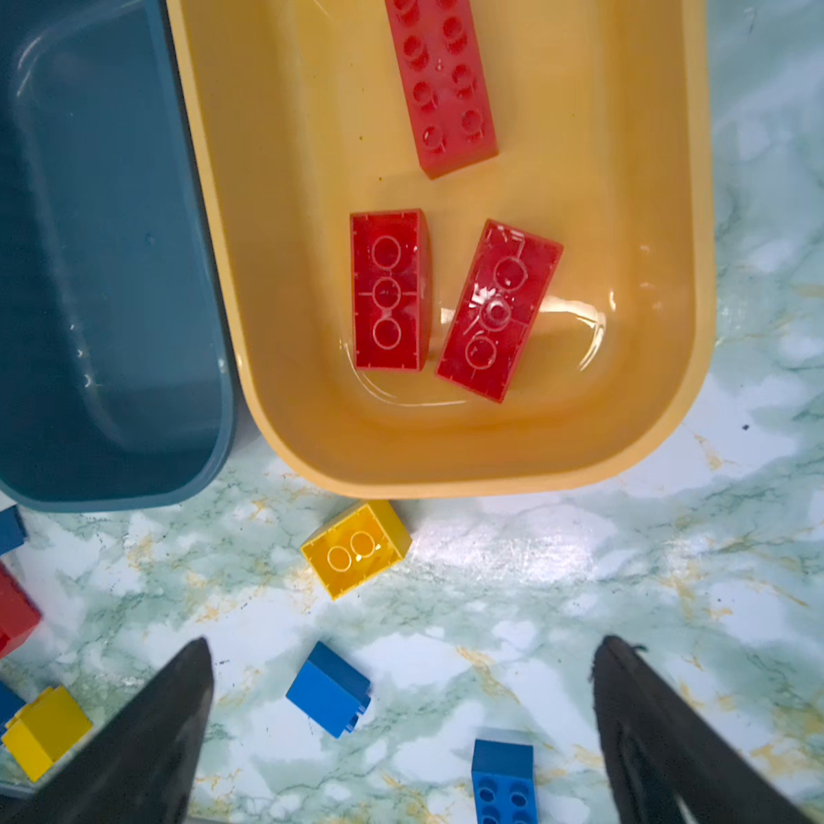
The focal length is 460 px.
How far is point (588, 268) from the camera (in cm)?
19.8
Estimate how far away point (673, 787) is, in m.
0.06
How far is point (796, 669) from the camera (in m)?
0.21
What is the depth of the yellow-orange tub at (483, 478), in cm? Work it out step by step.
Physical span ≈ 16.4 cm
Opposite edges: (215, 251), (713, 237)
Span in pixels = √((713 − 215)² + (251 − 237)²) = 498 px
Distance from the camera = focal length × physical span / span in pixels = 460 × 16.4 / 498 = 15.1 cm
